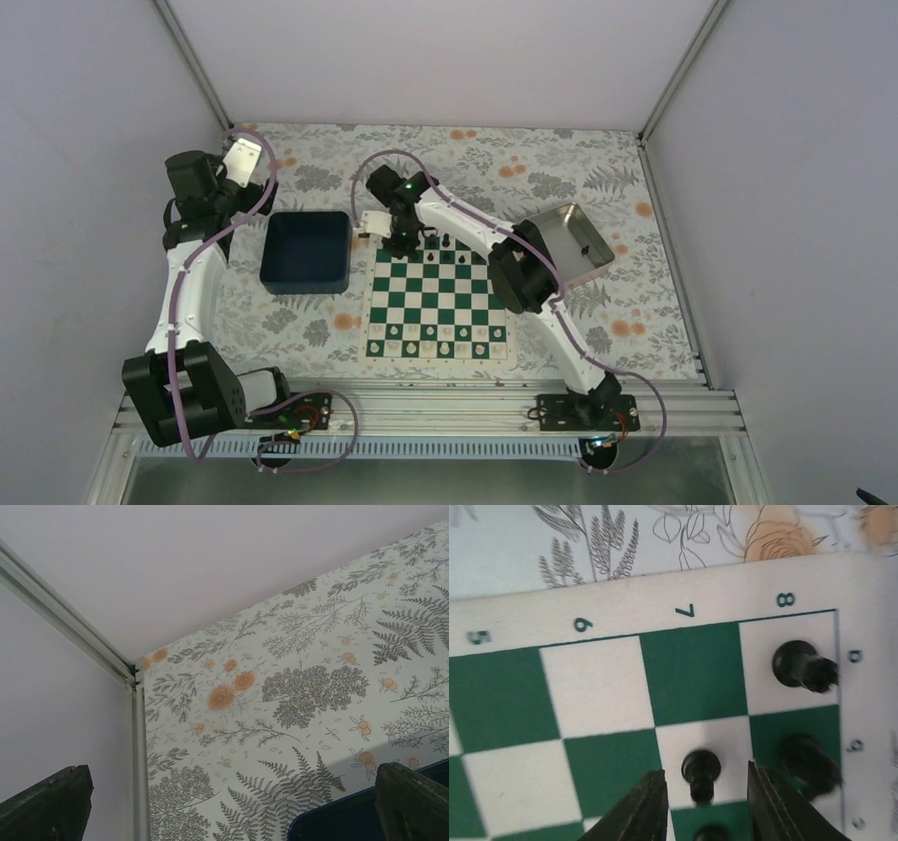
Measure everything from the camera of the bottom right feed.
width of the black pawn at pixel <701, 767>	1.4 cm
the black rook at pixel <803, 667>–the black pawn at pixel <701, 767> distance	5.5 cm
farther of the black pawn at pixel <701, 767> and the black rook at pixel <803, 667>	The black pawn
